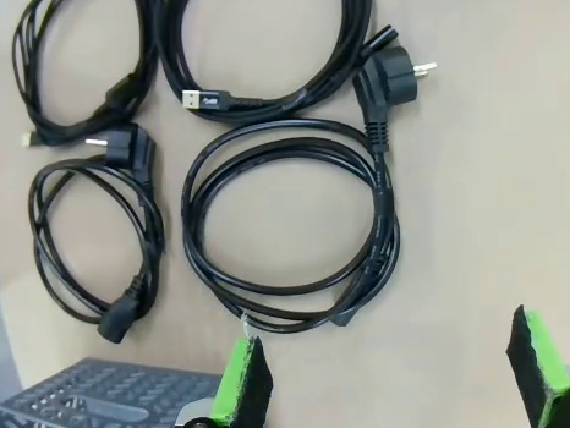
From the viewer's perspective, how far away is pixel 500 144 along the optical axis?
27.6cm

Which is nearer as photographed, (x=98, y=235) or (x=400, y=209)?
(x=400, y=209)

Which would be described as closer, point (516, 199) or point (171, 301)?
point (516, 199)

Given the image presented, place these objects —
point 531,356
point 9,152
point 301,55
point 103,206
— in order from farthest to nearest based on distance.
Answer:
point 9,152
point 103,206
point 301,55
point 531,356

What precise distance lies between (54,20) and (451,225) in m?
0.397

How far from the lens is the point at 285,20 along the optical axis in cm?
30.4

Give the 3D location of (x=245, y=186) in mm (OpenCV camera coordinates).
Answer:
(-30, -20, 329)

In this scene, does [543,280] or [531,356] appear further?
[543,280]

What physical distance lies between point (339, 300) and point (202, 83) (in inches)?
7.50

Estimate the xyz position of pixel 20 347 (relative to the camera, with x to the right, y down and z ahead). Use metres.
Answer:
(-0.307, 0.147, 0.430)

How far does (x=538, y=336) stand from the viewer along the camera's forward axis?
0.110 meters

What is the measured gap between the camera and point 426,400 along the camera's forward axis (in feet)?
1.026

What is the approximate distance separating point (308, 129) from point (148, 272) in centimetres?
16.6

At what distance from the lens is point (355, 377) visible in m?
0.326

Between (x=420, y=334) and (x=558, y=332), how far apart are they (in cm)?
10.8

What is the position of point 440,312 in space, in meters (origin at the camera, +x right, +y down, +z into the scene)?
(0.112, 0.071, 0.302)

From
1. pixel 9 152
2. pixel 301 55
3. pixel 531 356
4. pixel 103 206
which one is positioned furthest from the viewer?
pixel 9 152

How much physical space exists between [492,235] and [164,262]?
255 millimetres

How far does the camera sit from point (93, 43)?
1.150 ft

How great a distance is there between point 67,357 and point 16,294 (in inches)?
3.60

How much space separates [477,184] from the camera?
284 mm

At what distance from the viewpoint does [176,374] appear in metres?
0.359

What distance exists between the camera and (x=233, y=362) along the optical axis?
0.418 feet
